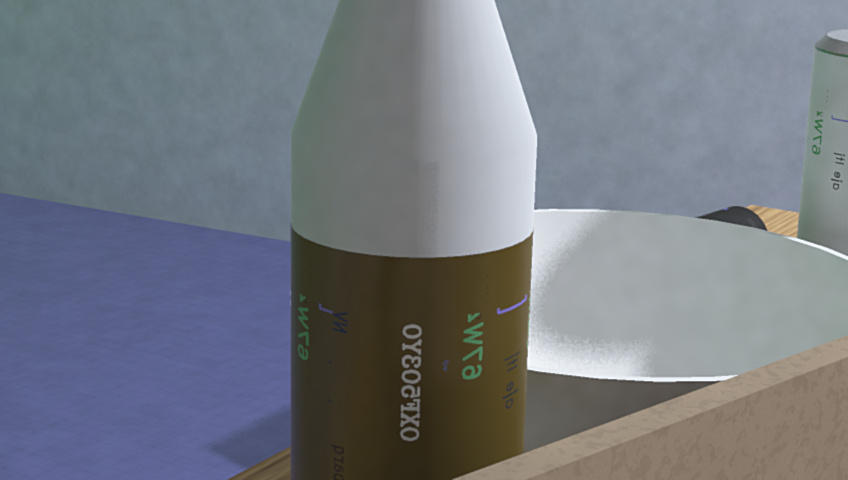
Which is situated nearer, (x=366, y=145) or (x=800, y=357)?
(x=366, y=145)

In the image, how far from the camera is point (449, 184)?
361 mm

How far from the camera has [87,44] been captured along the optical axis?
3.686m

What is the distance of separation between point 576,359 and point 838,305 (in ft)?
0.327

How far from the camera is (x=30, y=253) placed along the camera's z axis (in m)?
3.420

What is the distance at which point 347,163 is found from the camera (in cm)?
36.3

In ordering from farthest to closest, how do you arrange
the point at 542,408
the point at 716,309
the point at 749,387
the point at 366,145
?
the point at 716,309 → the point at 542,408 → the point at 749,387 → the point at 366,145

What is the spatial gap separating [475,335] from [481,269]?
1.6cm

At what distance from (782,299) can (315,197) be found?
261mm

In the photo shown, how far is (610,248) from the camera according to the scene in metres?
0.612

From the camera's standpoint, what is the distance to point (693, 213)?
10.207 ft

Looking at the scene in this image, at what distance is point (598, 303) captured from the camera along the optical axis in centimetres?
60.7

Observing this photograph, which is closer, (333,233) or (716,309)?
(333,233)

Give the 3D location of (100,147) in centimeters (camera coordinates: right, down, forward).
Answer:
(-76.3, -21.8, 374.0)

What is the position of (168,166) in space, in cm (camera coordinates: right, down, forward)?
(-59.0, -17.0, 366.3)

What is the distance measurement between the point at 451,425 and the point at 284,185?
317.3 centimetres

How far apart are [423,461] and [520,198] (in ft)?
0.219

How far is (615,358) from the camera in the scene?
59.7cm

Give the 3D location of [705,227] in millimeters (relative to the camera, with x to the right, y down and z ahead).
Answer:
(107, -5, 603)

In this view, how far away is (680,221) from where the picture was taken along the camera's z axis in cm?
60.7

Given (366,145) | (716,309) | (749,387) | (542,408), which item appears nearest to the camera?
(366,145)

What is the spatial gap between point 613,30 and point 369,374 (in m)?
2.785

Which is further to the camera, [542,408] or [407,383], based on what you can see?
[542,408]
